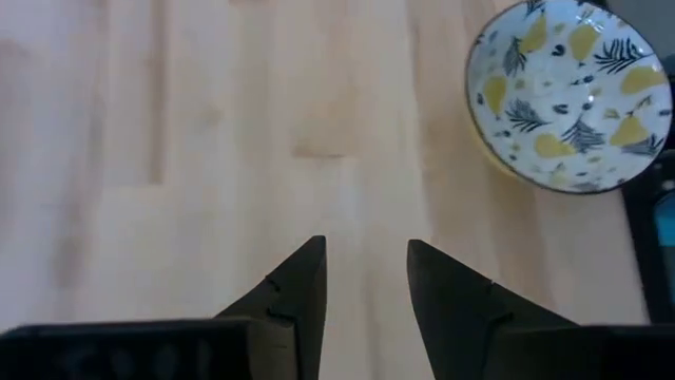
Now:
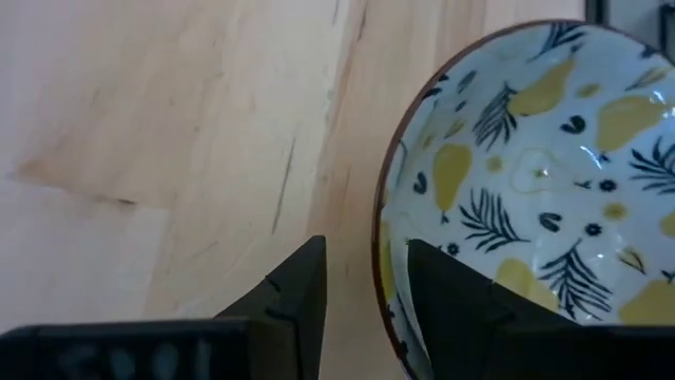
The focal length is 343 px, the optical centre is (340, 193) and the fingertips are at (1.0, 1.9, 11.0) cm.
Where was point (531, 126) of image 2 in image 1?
[534, 57]
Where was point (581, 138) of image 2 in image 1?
[565, 57]
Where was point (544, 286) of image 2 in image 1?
[566, 144]
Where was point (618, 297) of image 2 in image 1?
[608, 134]
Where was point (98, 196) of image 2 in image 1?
[324, 156]
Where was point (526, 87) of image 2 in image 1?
[525, 35]
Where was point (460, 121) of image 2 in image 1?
[494, 62]
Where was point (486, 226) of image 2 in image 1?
[523, 119]
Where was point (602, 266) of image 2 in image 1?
[596, 123]
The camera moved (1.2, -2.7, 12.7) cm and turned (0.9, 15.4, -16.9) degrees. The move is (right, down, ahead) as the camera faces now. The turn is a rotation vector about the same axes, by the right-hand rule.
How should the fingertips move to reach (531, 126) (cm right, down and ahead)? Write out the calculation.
In image 1: (534, 57)
Lens distortion: small
Without the rotation = (534, 57) rotated by (-0.9, -15.4, 16.9) degrees = (452, 120)
Disparity in x = 452 - 531 = -79 px
Pixels from centre = 452 - 340 = 112 px
Depth = (focal length * move right - pixels from centre * move ahead) / disparity = (343 * 1.2 - 112 * 12.7) / (-79) = (411.6 - 1422.4) / (-79) = -1010.8 / (-79) = 12.8 cm
Right of the camera = (x - centre x) * depth / focal length = (531 - 340) * 12.8 / 343 = 7.1 cm
Down from the camera = (y - centre y) * depth / focal length = (126 - 193) * 12.8 / 343 = -2.5 cm
Offset = (right, down, depth) - fingertips = (7.1, -2.5, 12.8) - (1.0, 1.9, 11.0) = (6.1, -4.4, 1.8) cm
Would closing now pinch that exact spot? no
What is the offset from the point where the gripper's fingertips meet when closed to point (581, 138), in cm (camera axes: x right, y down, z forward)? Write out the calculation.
In image 1: (565, 57)
Lens distortion: small
Without the rotation = (565, 57) rotated by (-0.9, -15.4, 16.9) degrees = (475, 130)
Disparity in x = 475 - 581 = -106 px
Pixels from centre = 475 - 340 = 135 px
Depth = (focal length * move right - pixels from centre * move ahead) / disparity = (343 * 1.2 - 135 * 12.7) / (-106) = (411.6 - 1714.5) / (-106) = -1302.9 / (-106) = 12.3 cm
Right of the camera ~ 8.8 cm
Down from the camera ~ -2.0 cm
Offset = (right, down, depth) - fingertips = (8.8, -2.0, 12.3) - (1.0, 1.9, 11.0) = (7.8, -3.9, 1.3) cm
Would closing now pinch that exact spot? no
